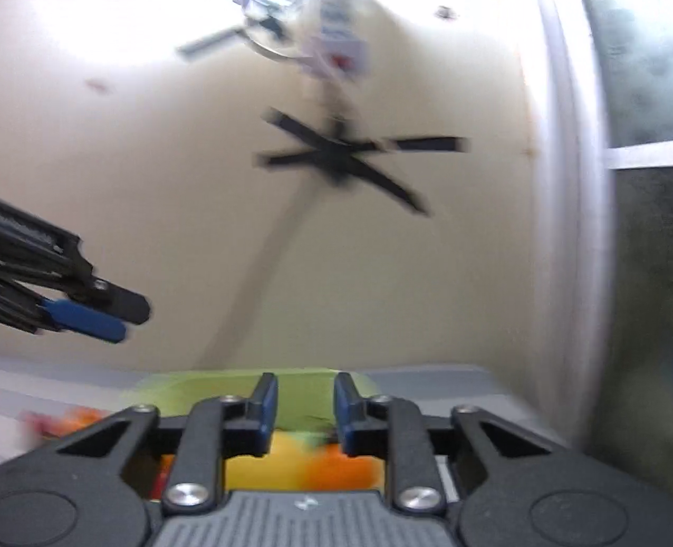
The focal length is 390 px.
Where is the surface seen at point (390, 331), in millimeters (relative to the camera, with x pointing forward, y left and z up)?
(487, -67, -71)

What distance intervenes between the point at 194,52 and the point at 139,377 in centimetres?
41.3

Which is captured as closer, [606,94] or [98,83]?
[606,94]

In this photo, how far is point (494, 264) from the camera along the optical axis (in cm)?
48.4

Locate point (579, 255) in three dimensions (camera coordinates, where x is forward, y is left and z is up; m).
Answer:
(0.420, -0.297, 0.025)

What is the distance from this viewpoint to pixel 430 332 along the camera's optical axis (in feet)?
1.608

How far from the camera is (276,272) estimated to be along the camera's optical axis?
468mm

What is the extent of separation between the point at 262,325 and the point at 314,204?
6.23 inches

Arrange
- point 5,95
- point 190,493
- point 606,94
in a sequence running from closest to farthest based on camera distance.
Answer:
point 190,493
point 606,94
point 5,95

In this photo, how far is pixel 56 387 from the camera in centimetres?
36.4

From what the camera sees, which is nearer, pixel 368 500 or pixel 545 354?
pixel 368 500

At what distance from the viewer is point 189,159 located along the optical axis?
444 millimetres

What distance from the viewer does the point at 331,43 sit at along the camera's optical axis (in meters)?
0.365

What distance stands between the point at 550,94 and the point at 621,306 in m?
0.266

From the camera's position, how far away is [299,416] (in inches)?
11.94

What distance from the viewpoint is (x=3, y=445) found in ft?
0.739

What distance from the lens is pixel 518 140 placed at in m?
0.463

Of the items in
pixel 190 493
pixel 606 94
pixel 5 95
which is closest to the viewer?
pixel 190 493

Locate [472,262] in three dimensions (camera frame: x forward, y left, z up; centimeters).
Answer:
(48.2, -17.2, 1.5)

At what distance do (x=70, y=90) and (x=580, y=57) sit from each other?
2.181 ft

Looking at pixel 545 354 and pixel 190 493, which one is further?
pixel 545 354

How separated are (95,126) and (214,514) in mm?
536

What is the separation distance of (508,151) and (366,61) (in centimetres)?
20.9
